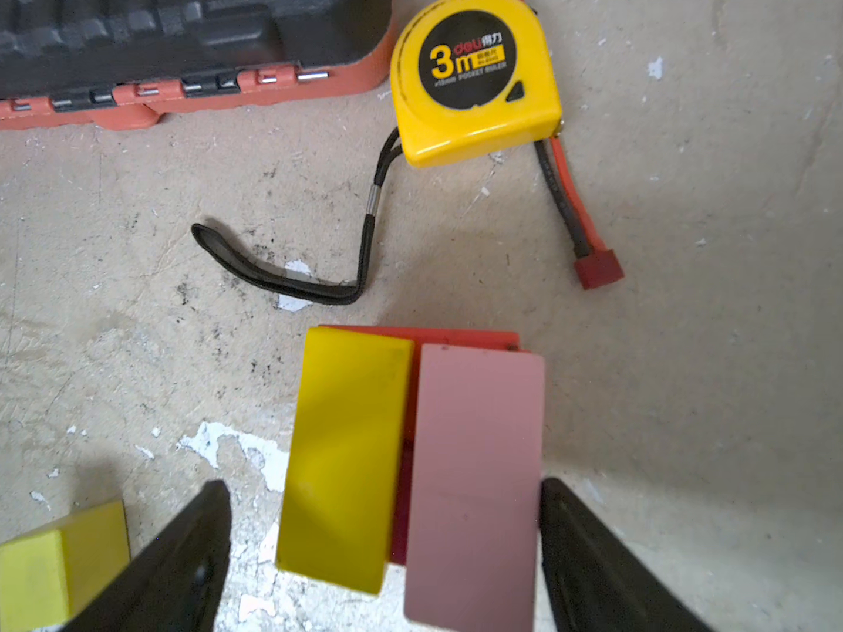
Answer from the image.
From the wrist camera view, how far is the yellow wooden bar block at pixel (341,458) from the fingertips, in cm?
Something like 1.3 cm.
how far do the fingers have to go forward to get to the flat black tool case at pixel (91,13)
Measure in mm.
About 106 mm, forward only.
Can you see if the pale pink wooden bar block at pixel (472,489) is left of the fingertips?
no
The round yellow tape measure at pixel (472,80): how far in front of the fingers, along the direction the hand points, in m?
0.096 m in the pointing direction.
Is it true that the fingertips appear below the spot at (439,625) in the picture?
No.
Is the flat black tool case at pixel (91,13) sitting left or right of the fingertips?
I'd say left.
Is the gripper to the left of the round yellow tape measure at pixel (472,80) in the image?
yes
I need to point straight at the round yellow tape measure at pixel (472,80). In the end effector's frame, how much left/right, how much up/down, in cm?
Move 3.5 cm to the right and 8.2 cm up.
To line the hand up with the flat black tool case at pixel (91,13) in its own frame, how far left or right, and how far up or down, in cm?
To line the gripper up with the flat black tool case at pixel (91,13) in its own frame, it should move 10.2 cm to the left and 10.3 cm up.
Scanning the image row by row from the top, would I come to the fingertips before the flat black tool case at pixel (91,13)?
No.
